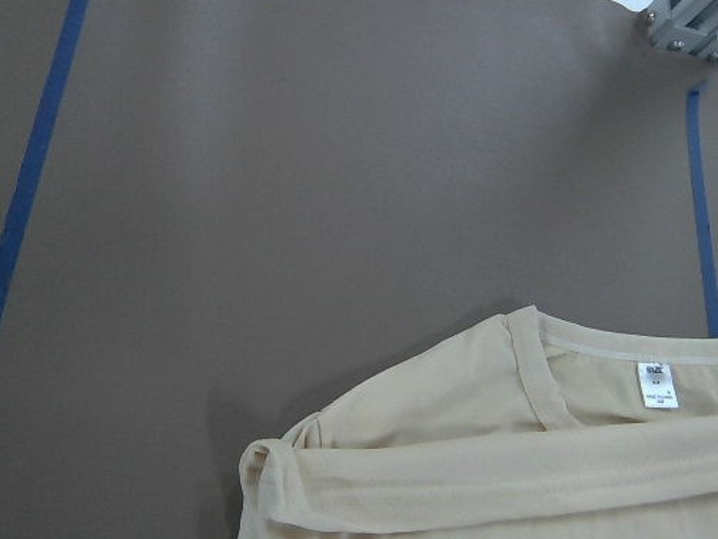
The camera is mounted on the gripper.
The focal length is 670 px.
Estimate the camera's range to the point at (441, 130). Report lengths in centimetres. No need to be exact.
40 centimetres.

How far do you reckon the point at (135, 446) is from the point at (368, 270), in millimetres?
146 millimetres.

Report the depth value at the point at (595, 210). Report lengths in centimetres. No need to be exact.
41 centimetres.

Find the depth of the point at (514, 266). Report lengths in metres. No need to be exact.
0.39 metres.

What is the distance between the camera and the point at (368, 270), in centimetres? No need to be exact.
36 centimetres.

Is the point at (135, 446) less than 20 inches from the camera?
Yep.

